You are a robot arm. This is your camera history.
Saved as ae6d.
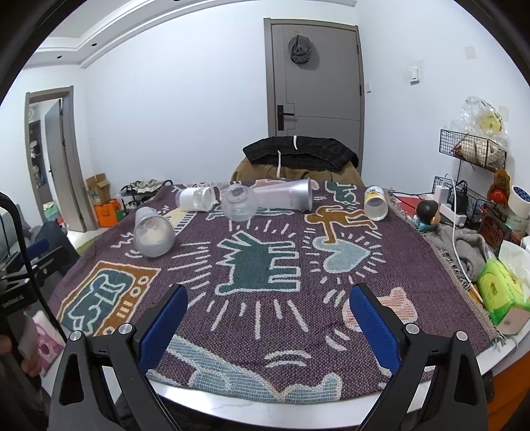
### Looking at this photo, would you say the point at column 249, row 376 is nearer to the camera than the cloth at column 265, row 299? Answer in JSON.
{"estimate": true}

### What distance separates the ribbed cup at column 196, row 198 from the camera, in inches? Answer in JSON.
{"estimate_in": 20.4}

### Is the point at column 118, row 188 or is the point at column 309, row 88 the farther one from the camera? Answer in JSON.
{"estimate": "point at column 118, row 188"}

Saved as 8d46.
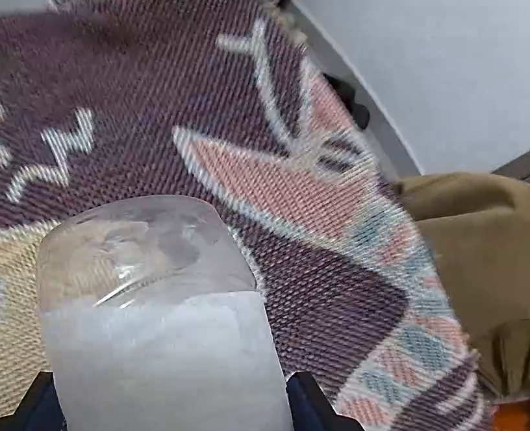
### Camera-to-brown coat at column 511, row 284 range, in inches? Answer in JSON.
{"estimate_in": 13.2}

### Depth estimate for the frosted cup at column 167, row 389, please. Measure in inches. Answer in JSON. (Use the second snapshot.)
{"estimate_in": 3.6}

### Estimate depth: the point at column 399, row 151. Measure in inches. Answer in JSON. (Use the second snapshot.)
{"estimate_in": 60.3}

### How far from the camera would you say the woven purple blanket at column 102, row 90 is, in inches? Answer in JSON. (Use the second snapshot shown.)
{"estimate_in": 7.0}

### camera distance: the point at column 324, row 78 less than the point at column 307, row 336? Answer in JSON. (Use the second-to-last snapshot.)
{"estimate": false}

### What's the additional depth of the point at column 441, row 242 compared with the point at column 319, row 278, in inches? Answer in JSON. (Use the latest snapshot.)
{"estimate_in": 7.8}

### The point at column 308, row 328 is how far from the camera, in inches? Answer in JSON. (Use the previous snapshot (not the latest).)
{"estimate_in": 8.9}

